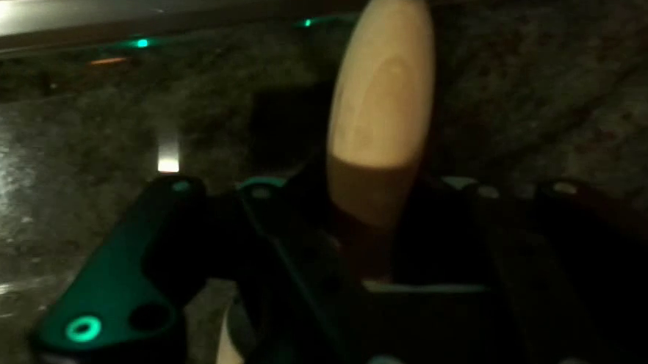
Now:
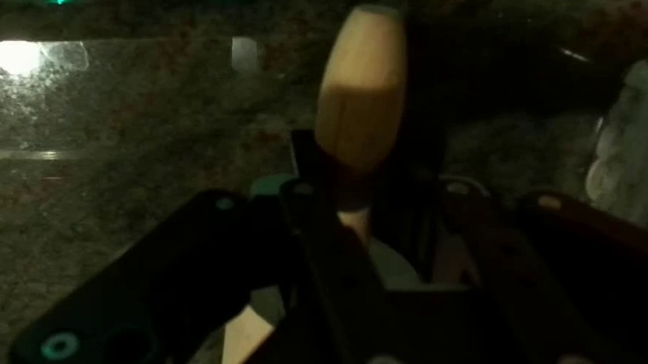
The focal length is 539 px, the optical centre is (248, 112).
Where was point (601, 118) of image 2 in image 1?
out of view
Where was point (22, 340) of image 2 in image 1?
on the gripper
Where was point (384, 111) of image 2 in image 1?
moved
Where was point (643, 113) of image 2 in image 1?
out of view
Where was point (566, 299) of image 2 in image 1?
on the gripper
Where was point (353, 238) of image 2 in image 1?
on the gripper
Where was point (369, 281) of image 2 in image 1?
on the gripper
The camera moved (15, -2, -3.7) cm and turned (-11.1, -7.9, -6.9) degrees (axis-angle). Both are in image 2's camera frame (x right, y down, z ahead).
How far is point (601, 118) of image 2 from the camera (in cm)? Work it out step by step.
In image 1: out of view, so can't triangulate
Estimated depth ≈ 20.1 cm
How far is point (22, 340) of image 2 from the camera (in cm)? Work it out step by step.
In image 1: it moves with the camera, so can't triangulate
Estimated depth ≈ 8.2 cm
